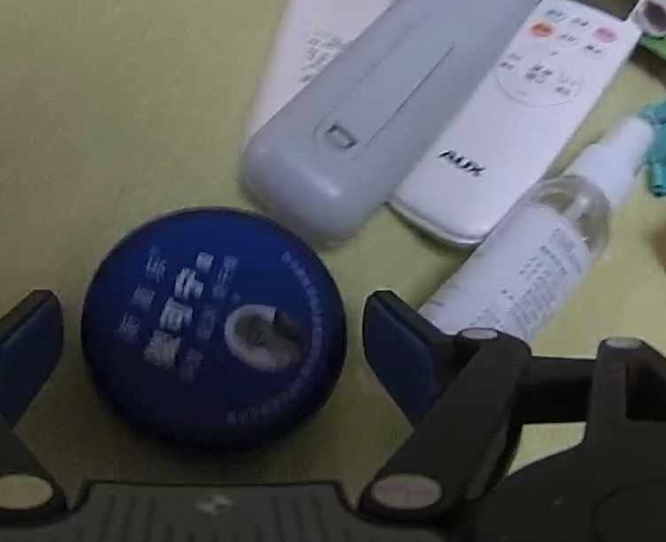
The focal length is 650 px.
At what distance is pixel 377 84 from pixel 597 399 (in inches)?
5.69

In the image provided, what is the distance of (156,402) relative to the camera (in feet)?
0.40

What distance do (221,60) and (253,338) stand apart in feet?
0.48

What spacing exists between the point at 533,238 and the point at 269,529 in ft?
0.49

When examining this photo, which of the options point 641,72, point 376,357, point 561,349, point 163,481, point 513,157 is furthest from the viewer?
point 641,72

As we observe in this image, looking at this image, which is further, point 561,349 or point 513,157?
point 513,157

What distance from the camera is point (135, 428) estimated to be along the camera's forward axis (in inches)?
4.90

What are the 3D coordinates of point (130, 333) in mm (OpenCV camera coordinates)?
(-39, 13, 126)

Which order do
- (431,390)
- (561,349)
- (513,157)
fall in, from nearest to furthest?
(431,390) < (561,349) < (513,157)

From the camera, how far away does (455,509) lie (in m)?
0.06

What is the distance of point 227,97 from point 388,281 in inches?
3.47

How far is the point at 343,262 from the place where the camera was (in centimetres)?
20.6

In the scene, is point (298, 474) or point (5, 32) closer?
point (298, 474)

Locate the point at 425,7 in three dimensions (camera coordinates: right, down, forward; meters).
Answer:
(0.035, -0.092, 0.225)

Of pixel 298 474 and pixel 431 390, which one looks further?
pixel 298 474

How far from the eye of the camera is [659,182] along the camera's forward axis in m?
0.22

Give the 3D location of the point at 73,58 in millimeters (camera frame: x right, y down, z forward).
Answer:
(-98, -79, 231)

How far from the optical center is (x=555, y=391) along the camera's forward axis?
0.308ft

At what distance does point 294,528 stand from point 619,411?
0.04 m

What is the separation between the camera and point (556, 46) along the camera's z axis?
245 mm

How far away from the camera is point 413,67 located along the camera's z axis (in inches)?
8.26

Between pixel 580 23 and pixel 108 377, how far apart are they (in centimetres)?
22.9

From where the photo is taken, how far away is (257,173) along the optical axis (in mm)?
193
